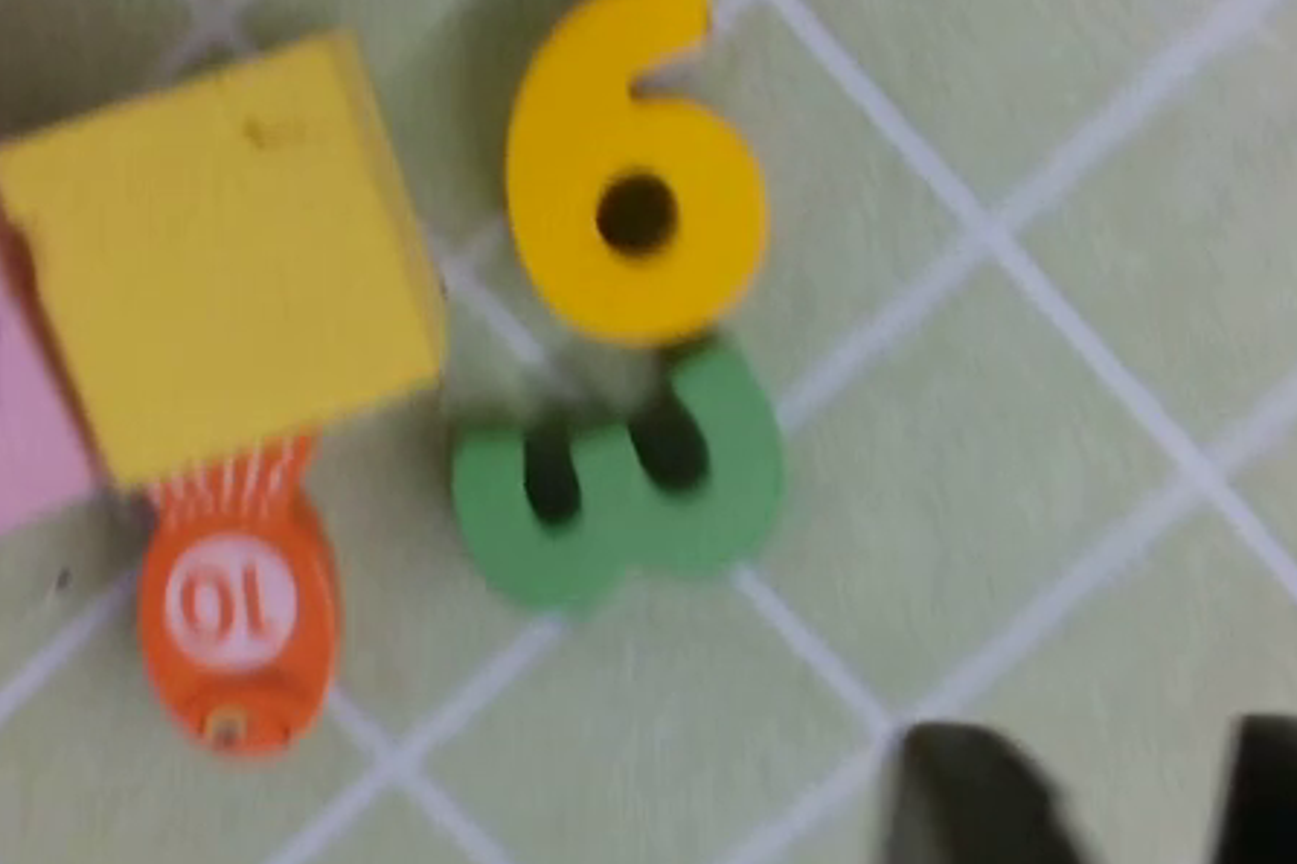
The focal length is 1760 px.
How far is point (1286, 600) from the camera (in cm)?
20.7
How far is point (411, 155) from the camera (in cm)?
19.8
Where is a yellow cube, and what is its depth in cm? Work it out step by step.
Location: (222, 237)
Opposite edges: (168, 93), (283, 432)
Size in pixels = √((283 - 168)² + (432 - 93)²) = 358 px
Real size ≈ 3.3 cm
Distance = focal length × real size / size in pixels = 1760 × 3.3 / 358 = 16.2 cm
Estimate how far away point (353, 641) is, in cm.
21.1
